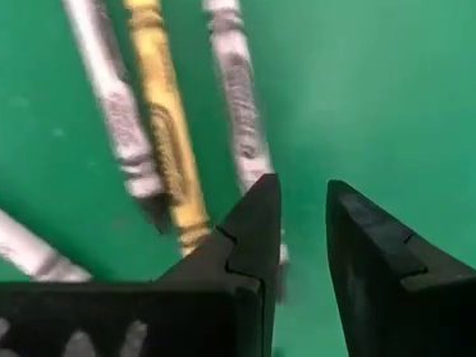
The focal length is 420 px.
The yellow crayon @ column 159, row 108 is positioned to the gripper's left.
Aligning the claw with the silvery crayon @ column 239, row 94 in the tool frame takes 2cm left and 2cm up.
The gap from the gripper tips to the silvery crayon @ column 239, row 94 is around 3cm.
